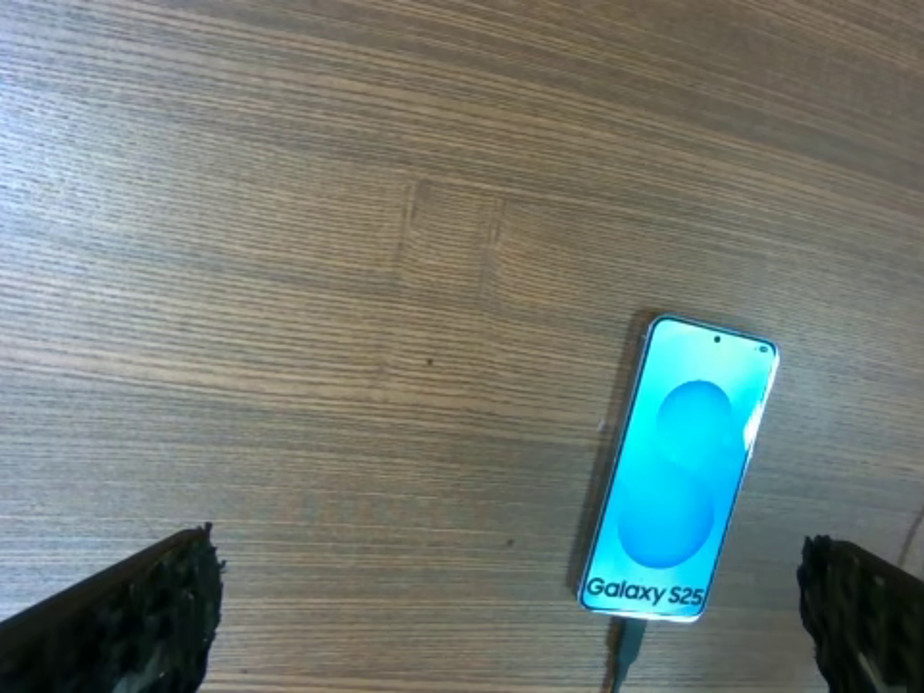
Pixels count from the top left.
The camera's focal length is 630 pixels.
From fingertips to the phone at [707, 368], what's the distance?
8.6 inches
